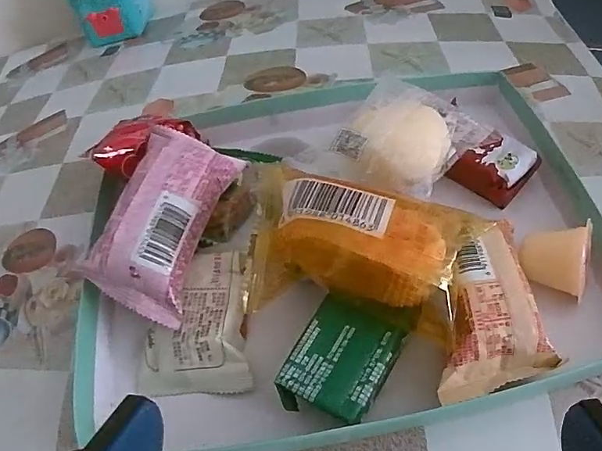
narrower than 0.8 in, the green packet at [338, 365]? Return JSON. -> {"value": false}
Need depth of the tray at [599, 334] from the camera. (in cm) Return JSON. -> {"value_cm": 23.6}
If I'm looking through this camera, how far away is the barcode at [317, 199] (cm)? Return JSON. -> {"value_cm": 20.4}
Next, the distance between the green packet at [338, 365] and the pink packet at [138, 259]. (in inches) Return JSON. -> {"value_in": 4.2}
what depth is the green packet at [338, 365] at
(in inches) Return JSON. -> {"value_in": 8.3}
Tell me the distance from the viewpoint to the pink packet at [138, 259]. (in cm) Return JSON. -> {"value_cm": 21.3}
